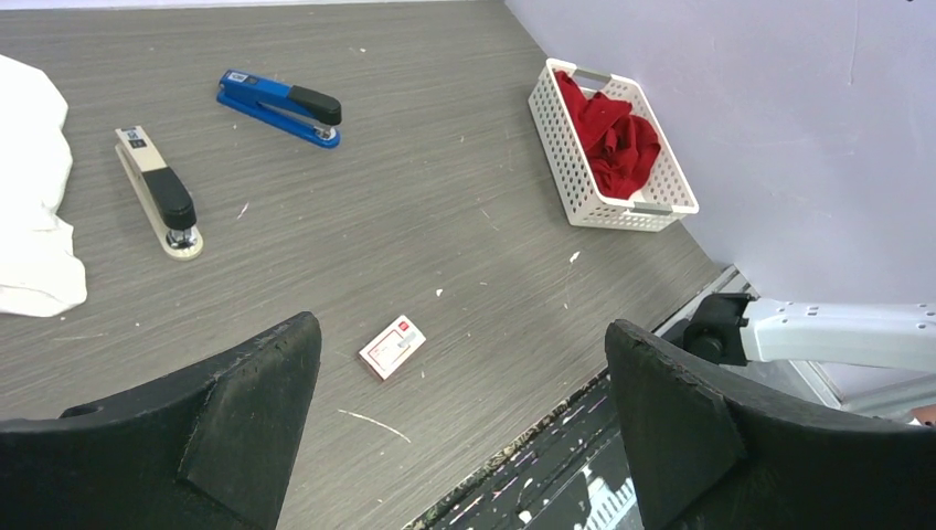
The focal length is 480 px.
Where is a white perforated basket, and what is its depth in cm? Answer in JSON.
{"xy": [599, 214], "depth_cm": 71.4}
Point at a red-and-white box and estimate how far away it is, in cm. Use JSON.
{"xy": [397, 341], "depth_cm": 51.8}
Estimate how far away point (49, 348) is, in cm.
40.1
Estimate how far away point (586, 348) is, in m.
0.64
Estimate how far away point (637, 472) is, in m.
0.12
